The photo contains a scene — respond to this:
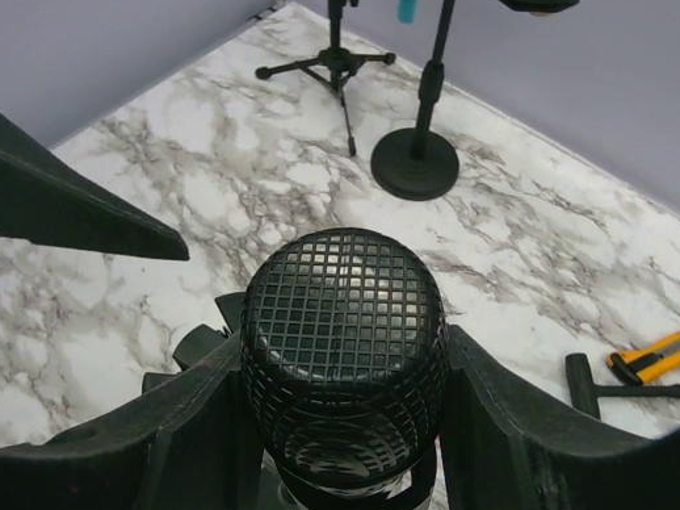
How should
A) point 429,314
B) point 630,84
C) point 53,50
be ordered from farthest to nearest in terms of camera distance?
point 53,50, point 630,84, point 429,314

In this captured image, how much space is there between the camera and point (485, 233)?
58.8 cm

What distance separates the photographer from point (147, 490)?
0.063m

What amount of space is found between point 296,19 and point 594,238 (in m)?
0.545

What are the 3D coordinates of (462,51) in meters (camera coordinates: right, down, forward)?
(0.166, -0.274, 0.691)

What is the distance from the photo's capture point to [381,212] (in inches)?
23.81

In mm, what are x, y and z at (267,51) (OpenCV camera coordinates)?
(-104, -293, 759)

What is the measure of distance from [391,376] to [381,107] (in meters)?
0.658

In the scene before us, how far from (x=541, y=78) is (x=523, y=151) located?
92 millimetres

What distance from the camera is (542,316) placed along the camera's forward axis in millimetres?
531

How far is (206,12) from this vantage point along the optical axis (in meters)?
0.775

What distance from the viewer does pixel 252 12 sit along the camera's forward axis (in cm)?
84.3

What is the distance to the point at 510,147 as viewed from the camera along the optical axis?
661 millimetres

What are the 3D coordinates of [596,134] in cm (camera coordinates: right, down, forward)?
(32.2, -15.1, 62.7)

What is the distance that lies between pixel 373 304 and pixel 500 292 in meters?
0.490

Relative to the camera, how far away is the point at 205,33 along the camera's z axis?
31.19 inches

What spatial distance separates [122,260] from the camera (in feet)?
1.869

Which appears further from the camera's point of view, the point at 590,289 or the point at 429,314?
the point at 590,289

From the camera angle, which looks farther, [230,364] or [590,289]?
[590,289]

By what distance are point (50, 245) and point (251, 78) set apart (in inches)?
23.03

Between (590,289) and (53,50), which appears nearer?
(590,289)

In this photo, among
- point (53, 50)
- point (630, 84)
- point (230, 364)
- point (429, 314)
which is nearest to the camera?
point (429, 314)

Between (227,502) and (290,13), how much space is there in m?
0.831
